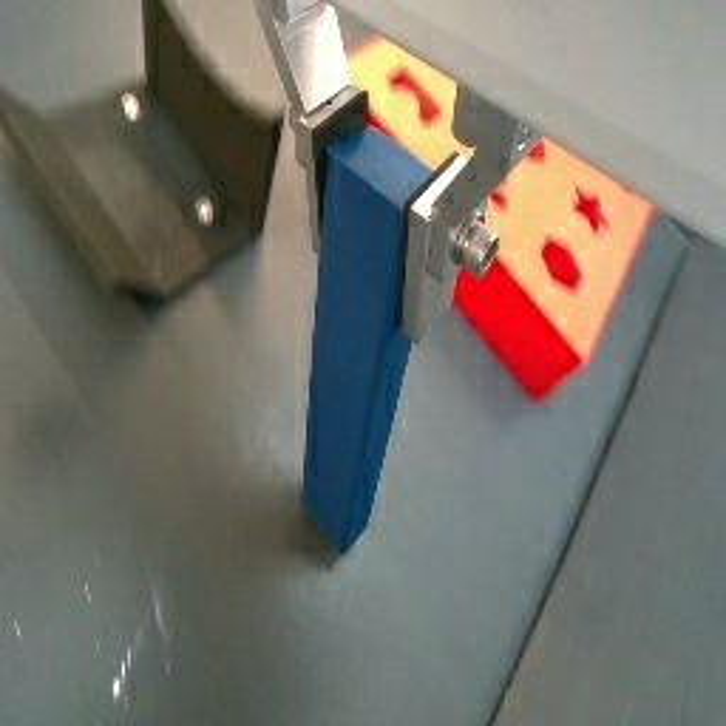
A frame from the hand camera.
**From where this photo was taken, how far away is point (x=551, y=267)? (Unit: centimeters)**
Roughly 33.0 centimeters.

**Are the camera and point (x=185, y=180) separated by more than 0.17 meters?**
Yes

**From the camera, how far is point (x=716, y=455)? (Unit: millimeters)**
285 millimeters from the camera.

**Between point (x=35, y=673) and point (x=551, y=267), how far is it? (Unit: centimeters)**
roughly 34.8 centimeters

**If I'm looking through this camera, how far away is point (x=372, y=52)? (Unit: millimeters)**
That's 329 millimeters.

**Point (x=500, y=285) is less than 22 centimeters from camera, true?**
No

